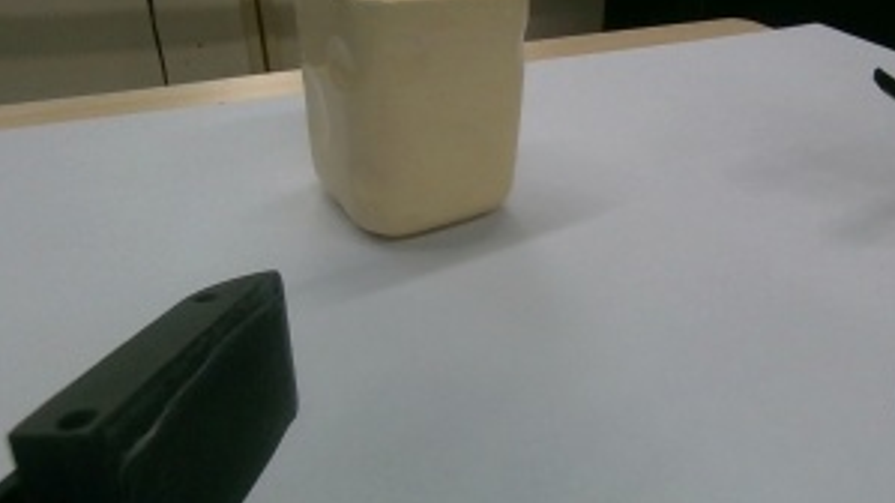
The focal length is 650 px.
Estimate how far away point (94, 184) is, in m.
0.320
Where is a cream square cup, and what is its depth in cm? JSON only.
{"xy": [411, 49], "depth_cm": 24.7}
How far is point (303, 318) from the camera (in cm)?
25.5
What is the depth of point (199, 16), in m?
1.316
